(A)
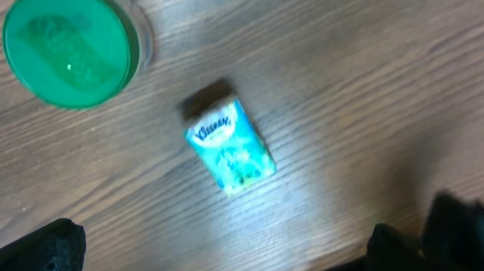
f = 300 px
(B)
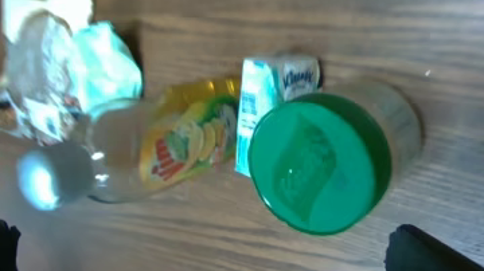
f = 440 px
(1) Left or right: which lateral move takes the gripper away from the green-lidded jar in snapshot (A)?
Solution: right
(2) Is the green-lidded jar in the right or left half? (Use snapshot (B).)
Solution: right
